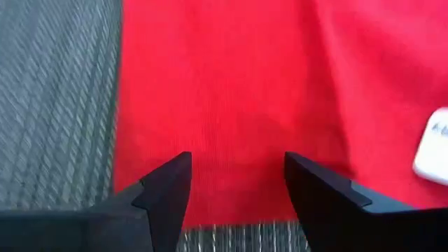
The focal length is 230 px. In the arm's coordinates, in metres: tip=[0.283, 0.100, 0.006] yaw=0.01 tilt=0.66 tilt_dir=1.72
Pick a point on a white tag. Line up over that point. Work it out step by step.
White tag: pixel (431, 156)
Going straight down, the gripper lands at: (246, 167)
Error right in the image ≈ 0.094 m
Error up in the image ≈ 0.005 m
Image right, in the arm's axes = (cos(yaw), sin(yaw)) = (cos(0.01), sin(0.01)) = (1.000, 0.010)
Image up, in the arm's axes = (-sin(yaw), cos(yaw)) = (-0.010, 1.000)
Move = error right × image right + error up × image up = 0.094 × (1.000, 0.010) + 0.005 × (-0.010, 1.000) = (0.094, 0.006) m
Target = tip + move = (0.283, 0.100) + (0.094, 0.006) = (0.377, 0.106) m
Length of the move = √(0.094² + 0.006²) = 0.094 m
Lined up before the move (within 0.02 m)? 0.094 ≥ 0.02, so no
